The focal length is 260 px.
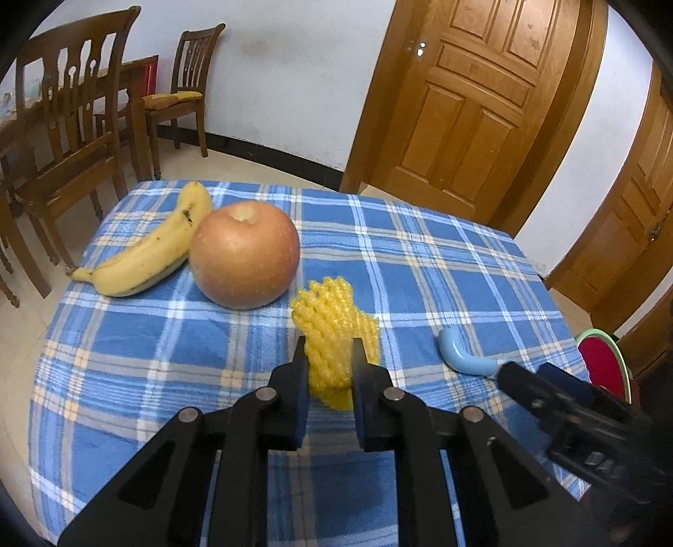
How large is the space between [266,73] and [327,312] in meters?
1.506

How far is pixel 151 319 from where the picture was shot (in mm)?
140

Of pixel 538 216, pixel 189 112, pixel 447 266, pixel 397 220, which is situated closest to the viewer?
pixel 447 266

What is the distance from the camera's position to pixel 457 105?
3.318 feet

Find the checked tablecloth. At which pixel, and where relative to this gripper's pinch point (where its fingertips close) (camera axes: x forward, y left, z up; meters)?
(421, 274), offset (0.102, -0.082, 0.039)

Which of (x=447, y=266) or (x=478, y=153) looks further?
(x=478, y=153)

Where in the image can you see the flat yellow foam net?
[332,337]

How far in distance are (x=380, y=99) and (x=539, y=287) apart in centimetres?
108.3

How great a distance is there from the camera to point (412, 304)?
0.665ft

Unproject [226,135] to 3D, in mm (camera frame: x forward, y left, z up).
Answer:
(1404, 704, 932)

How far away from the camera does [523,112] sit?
83.8cm

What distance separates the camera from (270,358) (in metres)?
0.146

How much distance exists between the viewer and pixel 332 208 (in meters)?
0.268

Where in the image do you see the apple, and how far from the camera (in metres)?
(244, 255), 0.129 metres

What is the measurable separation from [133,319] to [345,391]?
5.70 inches

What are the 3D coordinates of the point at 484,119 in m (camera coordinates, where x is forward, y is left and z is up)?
(0.986, -0.781, 0.821)

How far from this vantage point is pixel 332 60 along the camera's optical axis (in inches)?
35.84

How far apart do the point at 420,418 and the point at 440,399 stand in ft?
0.354

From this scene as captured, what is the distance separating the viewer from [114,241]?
0.560 ft

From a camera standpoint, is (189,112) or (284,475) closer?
(284,475)
